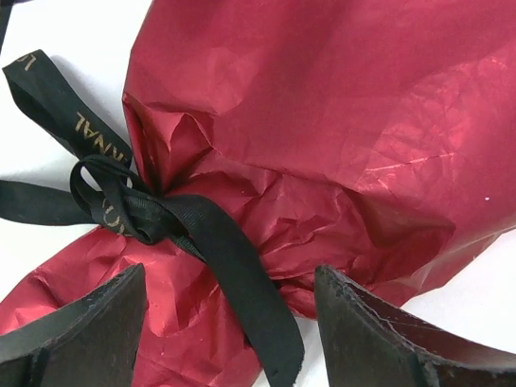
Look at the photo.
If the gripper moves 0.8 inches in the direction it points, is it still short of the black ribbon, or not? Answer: Yes.
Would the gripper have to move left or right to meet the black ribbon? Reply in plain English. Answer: To line up with the black ribbon, the gripper must shift left.
